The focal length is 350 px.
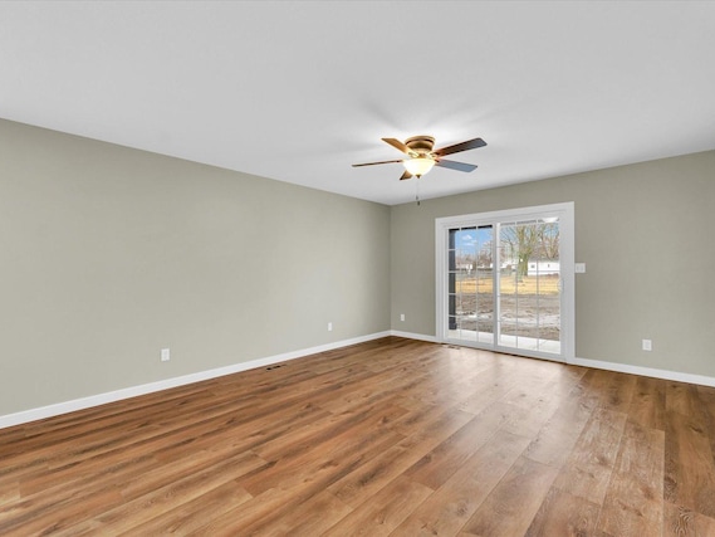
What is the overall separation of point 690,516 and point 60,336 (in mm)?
4493

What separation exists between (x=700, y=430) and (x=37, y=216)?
18.4ft

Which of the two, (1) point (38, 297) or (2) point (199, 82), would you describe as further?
(1) point (38, 297)

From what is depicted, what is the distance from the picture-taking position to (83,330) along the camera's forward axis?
3.14m

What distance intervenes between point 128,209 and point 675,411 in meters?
5.35

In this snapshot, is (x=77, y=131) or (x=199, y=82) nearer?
(x=199, y=82)

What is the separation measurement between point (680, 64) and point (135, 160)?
14.4 feet

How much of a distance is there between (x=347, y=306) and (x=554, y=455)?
3.80m

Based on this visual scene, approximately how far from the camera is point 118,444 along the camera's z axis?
2.51m

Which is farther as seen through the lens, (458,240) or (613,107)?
(458,240)

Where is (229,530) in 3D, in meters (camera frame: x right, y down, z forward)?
(-0.62, 1.26, 1.68)

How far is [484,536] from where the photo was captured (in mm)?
1671

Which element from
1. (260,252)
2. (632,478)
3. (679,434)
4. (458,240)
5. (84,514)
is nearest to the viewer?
(84,514)

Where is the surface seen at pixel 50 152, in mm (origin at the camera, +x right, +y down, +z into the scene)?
(-2677, -1008, 2995)

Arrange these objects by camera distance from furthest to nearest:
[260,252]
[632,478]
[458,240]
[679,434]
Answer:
[458,240] > [260,252] > [679,434] > [632,478]

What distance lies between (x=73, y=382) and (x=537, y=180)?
581cm

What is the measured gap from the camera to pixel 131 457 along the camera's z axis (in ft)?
7.68

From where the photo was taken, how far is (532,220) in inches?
200

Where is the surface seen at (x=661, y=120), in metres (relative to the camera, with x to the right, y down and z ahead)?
(2.51, -1.23, 3.01)

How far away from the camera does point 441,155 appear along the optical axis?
3.10 meters

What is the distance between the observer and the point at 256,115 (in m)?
2.80

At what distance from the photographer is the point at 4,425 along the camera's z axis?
2.74m

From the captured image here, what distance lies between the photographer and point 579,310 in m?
4.64
